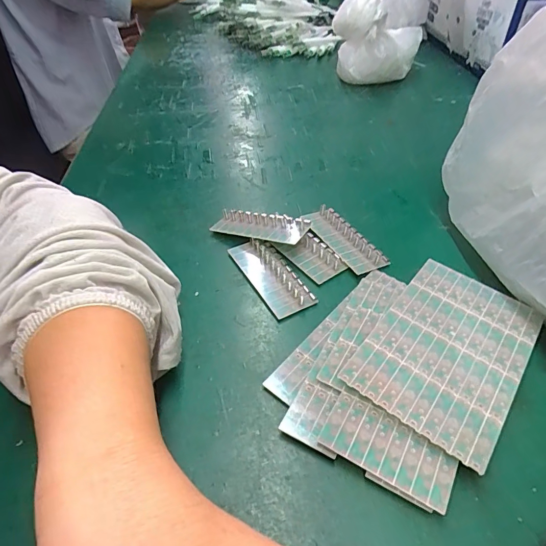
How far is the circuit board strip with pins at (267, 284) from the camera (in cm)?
29.7
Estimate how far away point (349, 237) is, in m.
0.318
